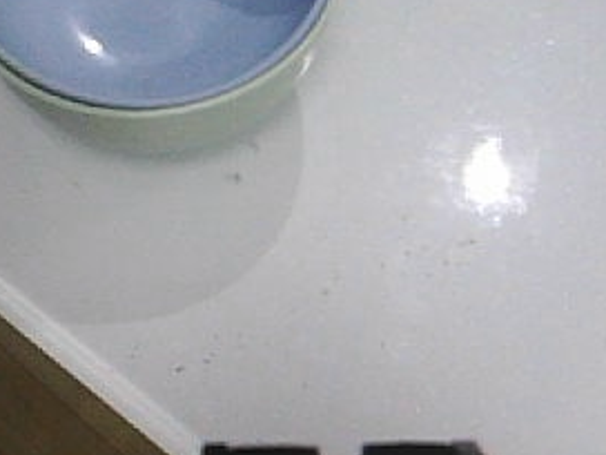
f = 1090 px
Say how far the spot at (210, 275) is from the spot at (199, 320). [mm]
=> 18 mm
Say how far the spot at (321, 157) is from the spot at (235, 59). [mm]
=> 49 mm
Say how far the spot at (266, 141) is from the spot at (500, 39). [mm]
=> 107 mm
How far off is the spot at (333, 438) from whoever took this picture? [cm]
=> 36.1 cm
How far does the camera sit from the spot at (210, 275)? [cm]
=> 39.0 cm
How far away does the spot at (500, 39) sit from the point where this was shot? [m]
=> 0.445 m
